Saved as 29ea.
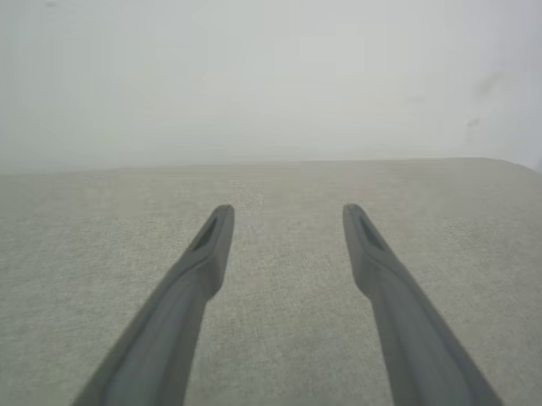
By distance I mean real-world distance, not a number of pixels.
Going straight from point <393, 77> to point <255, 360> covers 55.5 centimetres.
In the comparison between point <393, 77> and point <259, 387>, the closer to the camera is point <259, 387>.
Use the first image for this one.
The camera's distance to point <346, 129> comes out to 56.6 centimetres.
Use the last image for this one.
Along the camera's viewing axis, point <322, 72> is 48.6 centimetres out.
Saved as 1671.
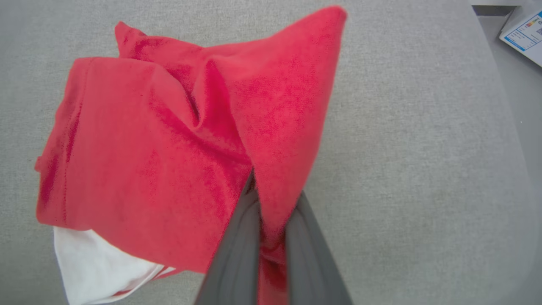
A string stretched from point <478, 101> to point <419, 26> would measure 9.0 centimetres.
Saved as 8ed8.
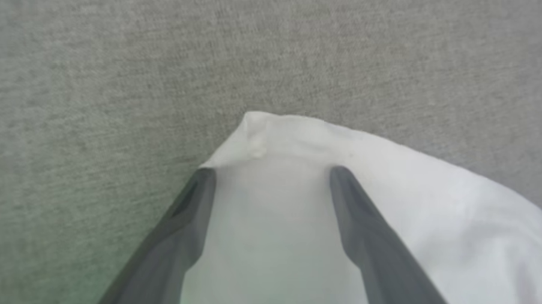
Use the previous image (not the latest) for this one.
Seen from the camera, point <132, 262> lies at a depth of 15.0 centimetres.
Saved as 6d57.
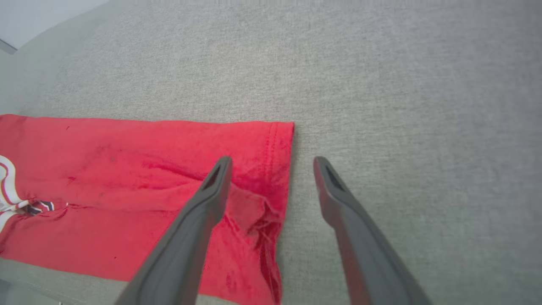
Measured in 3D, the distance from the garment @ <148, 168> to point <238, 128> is 8.7 centimetres.
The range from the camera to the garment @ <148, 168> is 17.4 centimetres.
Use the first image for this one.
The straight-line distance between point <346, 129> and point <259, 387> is 51.0 centimetres.
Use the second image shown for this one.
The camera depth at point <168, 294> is 16.3 centimetres.
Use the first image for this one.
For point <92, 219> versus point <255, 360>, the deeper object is point <92, 219>.
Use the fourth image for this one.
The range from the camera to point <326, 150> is 14.9 centimetres.
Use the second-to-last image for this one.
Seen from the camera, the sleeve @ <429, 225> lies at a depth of 11.7 centimetres.
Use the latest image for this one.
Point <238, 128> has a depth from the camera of 16.1 centimetres.
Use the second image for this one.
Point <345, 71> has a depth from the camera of 18.6 centimetres.
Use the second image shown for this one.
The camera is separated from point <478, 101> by 18.1 centimetres.
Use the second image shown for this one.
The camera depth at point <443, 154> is 17.2 centimetres.
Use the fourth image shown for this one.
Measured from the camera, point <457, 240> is 11.7 centimetres away.
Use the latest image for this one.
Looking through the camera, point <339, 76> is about 16.4 centimetres away.
